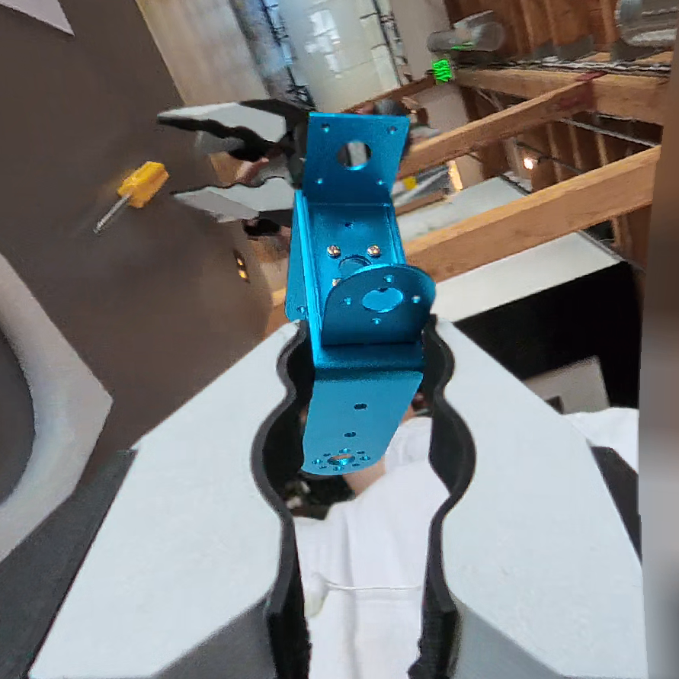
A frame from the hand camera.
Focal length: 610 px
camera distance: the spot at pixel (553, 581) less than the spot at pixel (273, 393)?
yes
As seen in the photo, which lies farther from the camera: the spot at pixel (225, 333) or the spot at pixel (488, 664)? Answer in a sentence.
The farther one is the spot at pixel (225, 333).
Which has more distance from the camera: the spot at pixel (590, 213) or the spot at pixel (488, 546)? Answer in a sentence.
That would be the spot at pixel (590, 213).
